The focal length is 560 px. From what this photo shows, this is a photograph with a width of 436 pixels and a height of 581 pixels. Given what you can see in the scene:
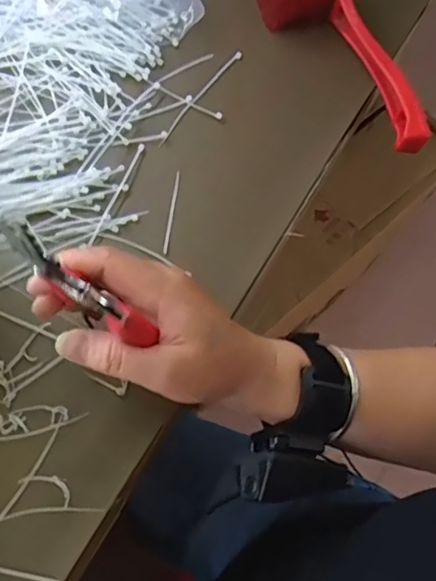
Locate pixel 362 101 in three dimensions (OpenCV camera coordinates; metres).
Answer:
(0.130, -0.170, 0.525)

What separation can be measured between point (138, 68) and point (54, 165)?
0.11 meters

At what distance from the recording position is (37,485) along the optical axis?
0.33 meters

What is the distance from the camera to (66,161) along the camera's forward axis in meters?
0.43

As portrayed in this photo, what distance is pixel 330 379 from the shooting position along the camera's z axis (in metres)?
0.33

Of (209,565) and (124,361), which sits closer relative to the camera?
(124,361)

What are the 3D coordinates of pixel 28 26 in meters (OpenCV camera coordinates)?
(-0.159, -0.220, 0.471)

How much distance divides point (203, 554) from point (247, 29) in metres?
0.51

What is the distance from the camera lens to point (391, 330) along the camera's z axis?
4.788 feet

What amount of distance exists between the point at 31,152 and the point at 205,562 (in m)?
0.42

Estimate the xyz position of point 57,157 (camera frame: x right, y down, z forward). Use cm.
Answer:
(-12.3, -10.0, 42.5)

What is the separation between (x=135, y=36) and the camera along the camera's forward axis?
0.48 m

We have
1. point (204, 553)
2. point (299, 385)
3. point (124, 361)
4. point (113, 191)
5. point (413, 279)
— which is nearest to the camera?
point (124, 361)

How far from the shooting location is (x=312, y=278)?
954mm

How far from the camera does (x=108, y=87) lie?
0.45 m

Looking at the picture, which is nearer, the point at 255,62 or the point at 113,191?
the point at 113,191

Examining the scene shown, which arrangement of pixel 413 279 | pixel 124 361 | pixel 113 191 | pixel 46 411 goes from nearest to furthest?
pixel 124 361 < pixel 46 411 < pixel 113 191 < pixel 413 279

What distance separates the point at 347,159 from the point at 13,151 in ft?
3.08

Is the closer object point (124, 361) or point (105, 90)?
point (124, 361)

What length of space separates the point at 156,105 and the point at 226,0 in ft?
0.55

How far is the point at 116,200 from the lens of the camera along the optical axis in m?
0.42

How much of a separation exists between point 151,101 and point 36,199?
128mm

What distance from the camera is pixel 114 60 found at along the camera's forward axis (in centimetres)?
46.9
